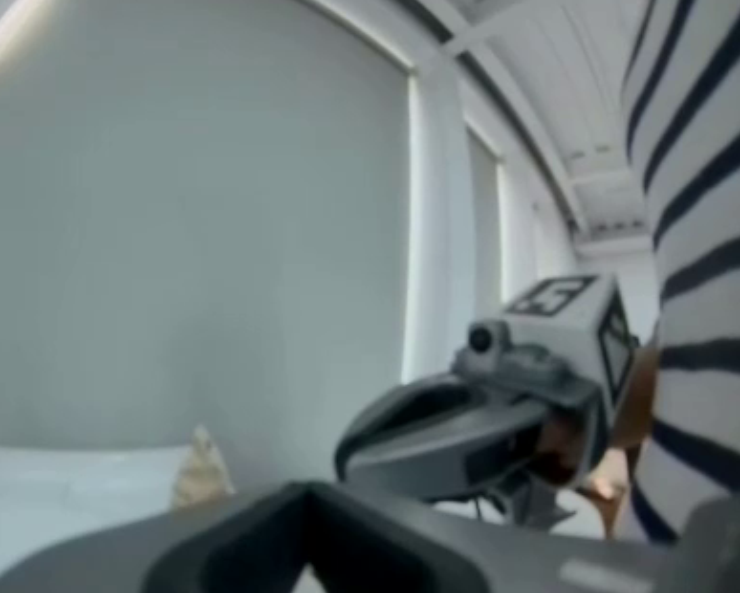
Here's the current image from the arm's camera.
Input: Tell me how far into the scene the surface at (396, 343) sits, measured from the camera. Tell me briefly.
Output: Its depth is about 43.5 inches.
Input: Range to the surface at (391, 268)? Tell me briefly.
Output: 44.0 inches from the camera.
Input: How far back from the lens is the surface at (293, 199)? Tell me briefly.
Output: Its depth is about 33.0 inches.
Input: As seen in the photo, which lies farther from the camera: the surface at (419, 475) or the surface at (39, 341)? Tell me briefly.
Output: The surface at (39, 341) is farther.
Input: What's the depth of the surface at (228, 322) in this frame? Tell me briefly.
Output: Roughly 25.7 inches from the viewpoint.
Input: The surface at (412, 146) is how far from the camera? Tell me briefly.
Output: Estimated at 52.5 inches.
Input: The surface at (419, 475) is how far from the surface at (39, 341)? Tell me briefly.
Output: I'd say 28.4 inches.
